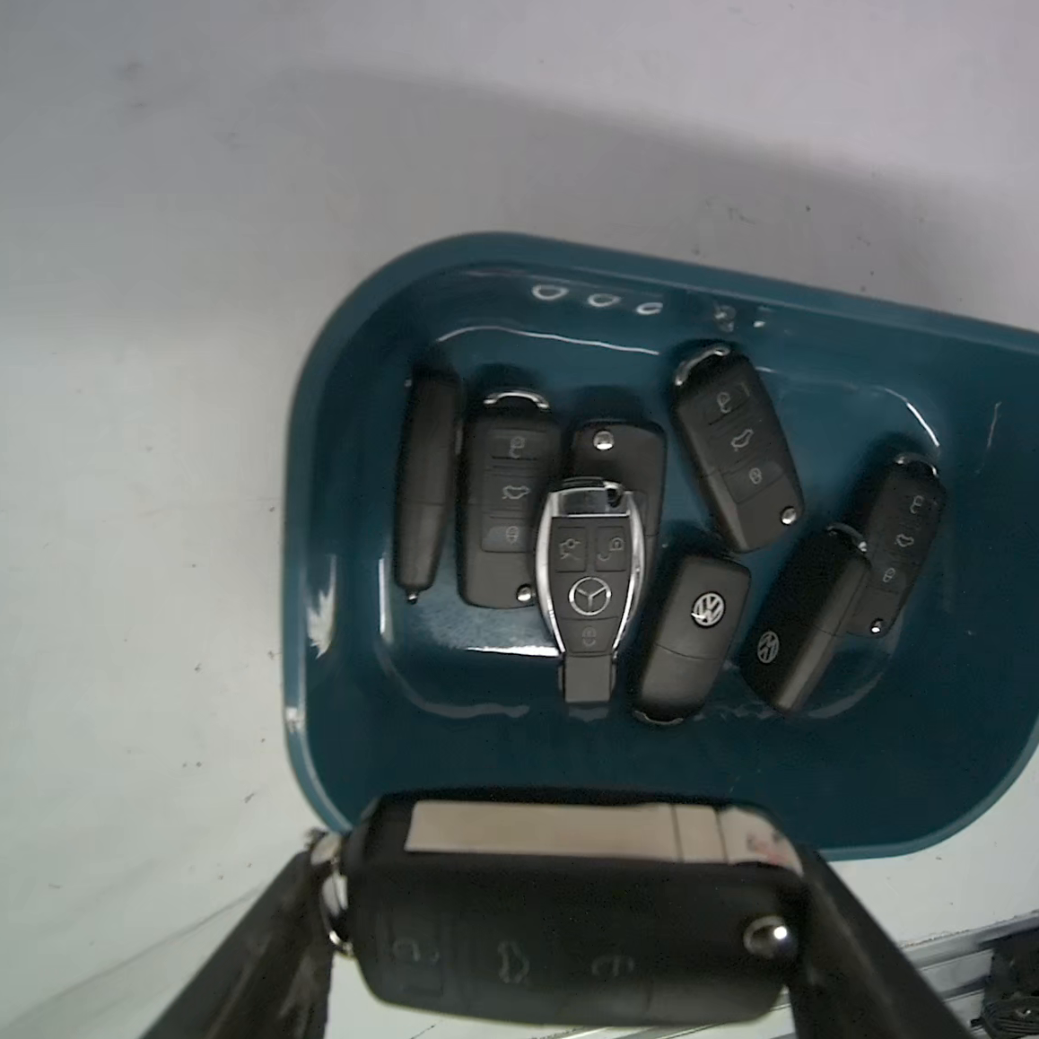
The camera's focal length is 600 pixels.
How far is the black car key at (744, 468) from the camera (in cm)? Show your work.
Real size ≈ 6.7 cm
Edges: (699, 352), (773, 540)
Size in the image = √((773 − 699)² + (540 − 352)²) = 202 px
Distance = focal length × real size / size in the image = 600 × 6.7 / 202 = 19.9 cm
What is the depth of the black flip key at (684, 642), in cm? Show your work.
Real size ≈ 6.3 cm
Edges: (656, 723), (715, 558)
Size in the image = √((715 − 656)² + (723 − 558)²) = 175 px
Distance = focal length × real size / size in the image = 600 × 6.3 / 175 = 21.6 cm
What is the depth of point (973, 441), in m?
0.224
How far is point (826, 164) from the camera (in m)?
0.200
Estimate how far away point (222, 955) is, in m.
0.066
